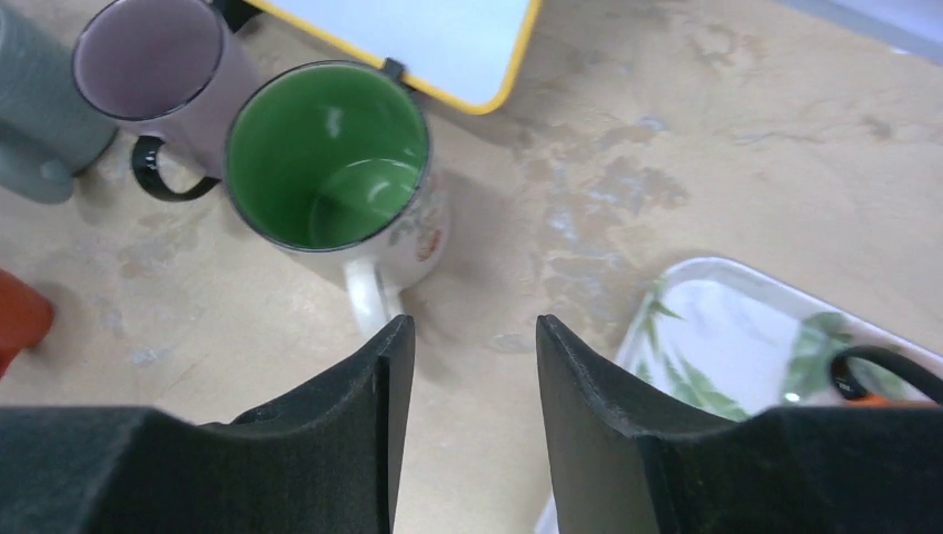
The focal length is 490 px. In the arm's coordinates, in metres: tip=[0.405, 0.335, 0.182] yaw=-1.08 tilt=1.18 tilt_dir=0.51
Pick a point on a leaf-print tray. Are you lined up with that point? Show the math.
Leaf-print tray: pixel (732, 342)
Where the gripper would land, going straight down: (490, 371)
Offset right in the image ~ 0.154 m
Offset up in the image ~ 0.016 m
Image right, in the arm's axes = (cos(yaw), sin(yaw)) = (cos(-1.08), sin(-1.08)) = (0.471, -0.882)
Image up, in the arm's axes = (-sin(yaw), cos(yaw)) = (0.882, 0.471)
Move = offset right * image right + offset up * image up = 0.154 * (0.471, -0.882) + 0.016 * (0.882, 0.471) = (0.087, -0.128) m
Goal = tip + move = (0.405, 0.335) + (0.087, -0.128) = (0.492, 0.207) m
Distance to move = sqrt(0.087**2 + (-0.128)**2) = 0.155 m
Lined up (within 0.02 m)? 0.155 >= 0.02, so no
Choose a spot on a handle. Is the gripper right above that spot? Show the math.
Handle: pixel (148, 144)
Where the gripper would land, going straight down: (490, 371)
Offset right in the image ~ -0.191 m
Offset up in the image ~ 0.119 m
Image right, in the arm's axes = (cos(yaw), sin(yaw)) = (cos(-1.08), sin(-1.08)) = (0.471, -0.882)
Image up, in the arm's axes = (-sin(yaw), cos(yaw)) = (0.882, 0.471)
Move = offset right * image right + offset up * image up = -0.191 * (0.471, -0.882) + 0.119 * (0.882, 0.471) = (0.015, 0.225) m
Goal = tip + move = (0.405, 0.335) + (0.015, 0.225) = (0.420, 0.560) m
Distance to move = sqrt(0.015**2 + 0.225**2) = 0.225 m
Lined up (within 0.02 m)? 0.225 >= 0.02, so no
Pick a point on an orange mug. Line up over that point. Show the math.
Orange mug: pixel (28, 312)
Where the gripper would land, going straight down: (490, 371)
Offset right in the image ~ -0.294 m
Offset up in the image ~ 0.033 m
Image right, in the arm's axes = (cos(yaw), sin(yaw)) = (cos(-1.08), sin(-1.08)) = (0.471, -0.882)
Image up, in the arm's axes = (-sin(yaw), cos(yaw)) = (0.882, 0.471)
Move = offset right * image right + offset up * image up = -0.294 * (0.471, -0.882) + 0.033 * (0.882, 0.471) = (-0.109, 0.275) m
Goal = tip + move = (0.405, 0.335) + (-0.109, 0.275) = (0.296, 0.610) m
Distance to move = sqrt((-0.109)**2 + 0.275**2) = 0.296 m
Lined up before moving (within 0.02 m)? 0.296 >= 0.02, so no
